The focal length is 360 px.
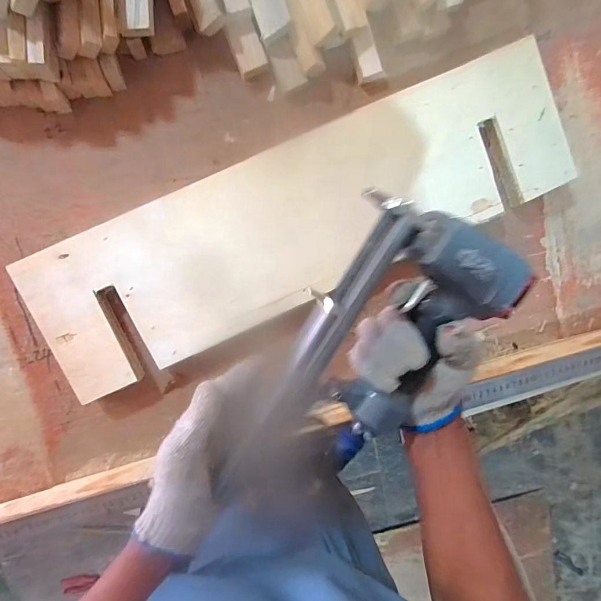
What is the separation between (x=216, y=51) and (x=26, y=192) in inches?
12.01

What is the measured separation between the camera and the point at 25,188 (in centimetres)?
44.2

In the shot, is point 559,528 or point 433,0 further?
point 559,528

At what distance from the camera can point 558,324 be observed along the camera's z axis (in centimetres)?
58.9

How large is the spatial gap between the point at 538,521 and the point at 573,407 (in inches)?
20.89

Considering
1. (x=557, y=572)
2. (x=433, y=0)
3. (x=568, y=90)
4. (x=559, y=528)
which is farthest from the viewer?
(x=559, y=528)

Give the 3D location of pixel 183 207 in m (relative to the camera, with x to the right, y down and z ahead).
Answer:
(-0.155, -0.118, 0.455)

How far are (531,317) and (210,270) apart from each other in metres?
0.499

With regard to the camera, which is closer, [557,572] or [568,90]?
[568,90]

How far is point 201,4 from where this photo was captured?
42.9cm

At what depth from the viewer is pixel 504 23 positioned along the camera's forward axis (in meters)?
0.539

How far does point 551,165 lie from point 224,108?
1.489 feet

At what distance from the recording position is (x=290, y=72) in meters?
0.471

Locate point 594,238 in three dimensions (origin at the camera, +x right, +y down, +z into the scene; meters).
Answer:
(0.445, -0.092, 0.582)

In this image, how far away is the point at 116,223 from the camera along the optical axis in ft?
1.439

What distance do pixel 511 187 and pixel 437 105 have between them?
0.159 m

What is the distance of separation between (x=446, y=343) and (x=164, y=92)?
0.461m

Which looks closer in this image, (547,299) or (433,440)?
(433,440)

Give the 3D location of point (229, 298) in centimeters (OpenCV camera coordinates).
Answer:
(-9.8, -0.1, 46.8)

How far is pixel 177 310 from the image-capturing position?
46.1 centimetres

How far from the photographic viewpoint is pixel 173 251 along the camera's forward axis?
1.493 ft

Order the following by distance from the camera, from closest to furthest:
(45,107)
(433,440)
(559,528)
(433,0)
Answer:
1. (433,440)
2. (45,107)
3. (433,0)
4. (559,528)

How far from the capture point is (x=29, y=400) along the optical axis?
1.560ft
